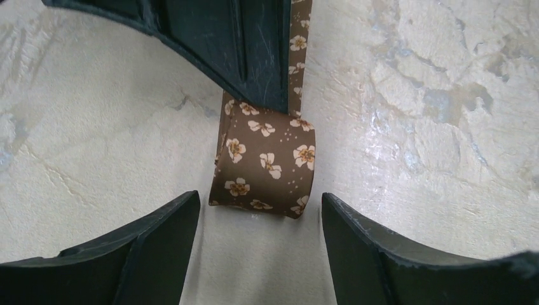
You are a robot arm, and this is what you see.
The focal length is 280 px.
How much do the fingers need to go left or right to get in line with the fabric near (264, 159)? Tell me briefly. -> 0.3cm right.
